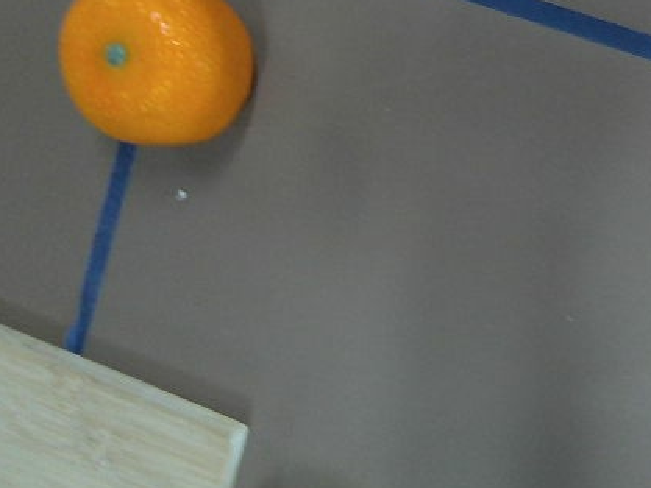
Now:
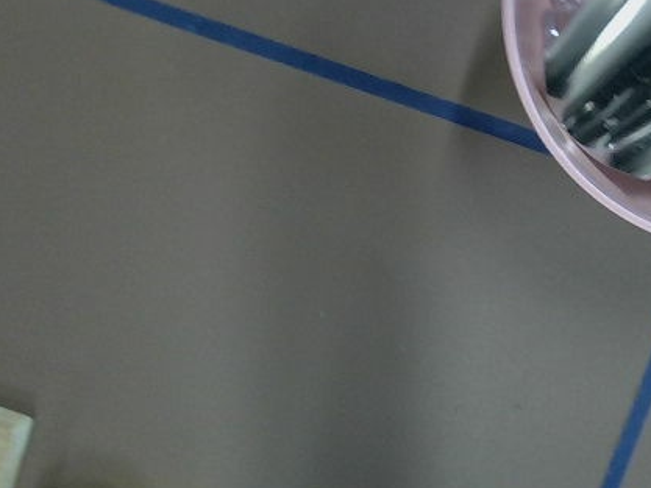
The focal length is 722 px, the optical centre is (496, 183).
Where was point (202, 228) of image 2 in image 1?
[428, 216]
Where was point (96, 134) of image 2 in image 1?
[311, 111]
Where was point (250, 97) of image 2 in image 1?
[483, 62]
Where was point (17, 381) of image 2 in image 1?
[230, 385]
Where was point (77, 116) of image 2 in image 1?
[291, 90]
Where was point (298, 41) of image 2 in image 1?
out of view
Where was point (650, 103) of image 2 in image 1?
out of view
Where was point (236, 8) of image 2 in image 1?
out of view
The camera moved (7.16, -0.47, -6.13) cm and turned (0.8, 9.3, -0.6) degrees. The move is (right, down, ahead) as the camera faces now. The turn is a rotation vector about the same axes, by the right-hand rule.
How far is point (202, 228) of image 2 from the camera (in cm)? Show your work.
Match in image 1: (428, 216)
Lens distortion: small
Corrected for the turn = (428, 216) rotated by (-0.8, -9.3, 0.6) degrees = (306, 226)
Disparity in x = 306 - 202 = 104 px
Pixels from centre = 306 - 496 = -190 px
Depth = (focal length × move right - pixels from centre × move ahead) / disparity = (722 × 7.16 - (-190) × (-6.13)) / 104 = (5169.52 - 1164.7) / 104 = 4004.82 / 104 = 38.5 cm
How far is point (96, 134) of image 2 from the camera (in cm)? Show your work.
Match in image 1: (311, 111)
Lens distortion: small
Corrected for the turn = (311, 111) rotated by (-0.8, -9.3, 0.6) degrees = (181, 115)
Disparity in x = 181 - 96 = 85 px
Pixels from centre = 181 - 496 = -315 px
Depth = (focal length × move right - pixels from centre × move ahead) / disparity = (722 × 7.16 - (-315) × (-6.13)) / 85 = (5169.52 - 1930.95) / 85 = 3238.57 / 85 = 38.1 cm
